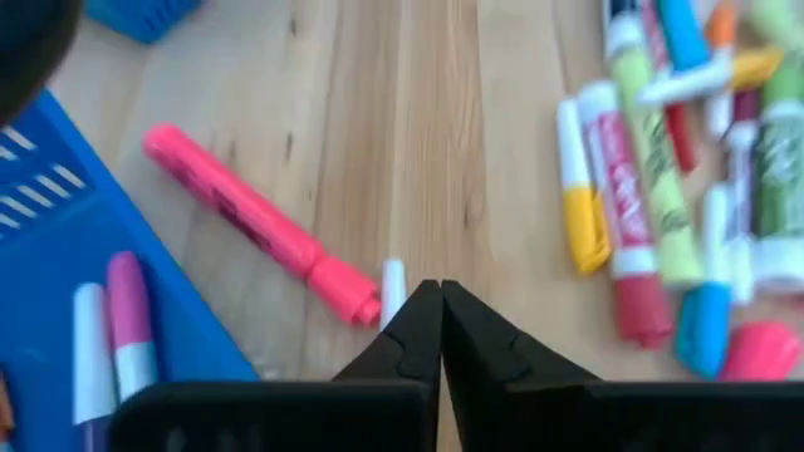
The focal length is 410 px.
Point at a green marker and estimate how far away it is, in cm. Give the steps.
Location: (630, 63)
Edges: (635, 155), (673, 145)
Span in pixels = sqrt((673 - 635)^2 + (155 - 145)^2) = 39 px
True span: about 1.7 cm
Depth = focal length * true span / span in pixels = 410 * 1.7 / 39 = 17.9 cm
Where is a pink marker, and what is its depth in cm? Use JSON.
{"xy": [132, 339], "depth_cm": 14.6}
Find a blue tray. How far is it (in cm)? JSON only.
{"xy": [68, 227], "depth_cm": 17.2}
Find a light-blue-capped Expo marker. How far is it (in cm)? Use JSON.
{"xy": [687, 43], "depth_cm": 20.5}
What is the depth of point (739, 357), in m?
0.150
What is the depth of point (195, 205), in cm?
18.0
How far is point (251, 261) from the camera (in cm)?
17.1
